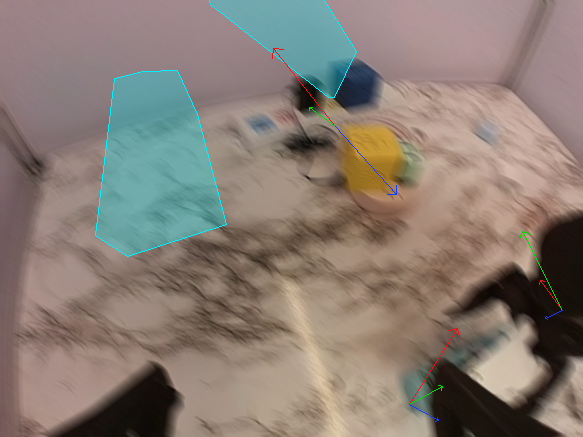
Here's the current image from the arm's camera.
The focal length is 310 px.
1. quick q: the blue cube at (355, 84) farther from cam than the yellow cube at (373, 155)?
Yep
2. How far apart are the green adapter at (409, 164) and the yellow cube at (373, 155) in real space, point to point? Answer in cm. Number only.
5.4
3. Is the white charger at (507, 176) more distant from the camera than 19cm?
Yep
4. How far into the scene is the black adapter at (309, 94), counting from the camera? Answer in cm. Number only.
43.8
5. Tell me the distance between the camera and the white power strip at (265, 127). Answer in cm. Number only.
44.1
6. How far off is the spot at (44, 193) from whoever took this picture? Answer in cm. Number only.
40.2
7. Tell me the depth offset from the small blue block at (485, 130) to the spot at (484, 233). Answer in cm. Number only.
-10.4
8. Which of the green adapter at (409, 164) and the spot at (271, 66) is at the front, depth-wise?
green adapter at (409, 164)
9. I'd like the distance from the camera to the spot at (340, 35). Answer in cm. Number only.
49.4
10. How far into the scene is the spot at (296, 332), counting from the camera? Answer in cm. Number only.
31.0
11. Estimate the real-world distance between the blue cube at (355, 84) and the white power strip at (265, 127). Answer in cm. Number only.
15.5
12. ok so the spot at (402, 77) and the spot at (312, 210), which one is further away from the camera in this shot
spot at (402, 77)
